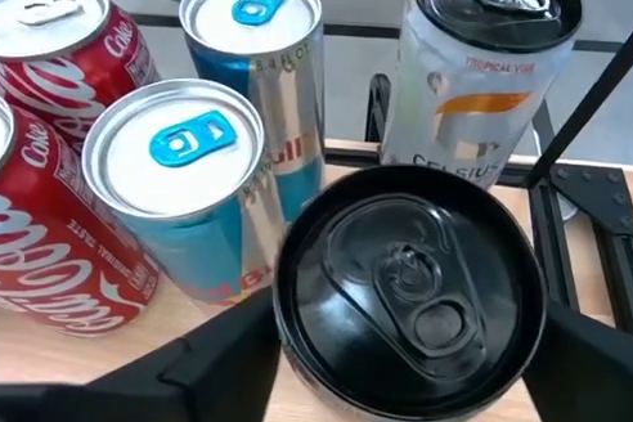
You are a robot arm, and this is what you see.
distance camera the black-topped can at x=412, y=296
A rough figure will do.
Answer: 0.09 meters.
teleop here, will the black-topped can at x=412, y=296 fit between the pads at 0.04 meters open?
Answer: No.
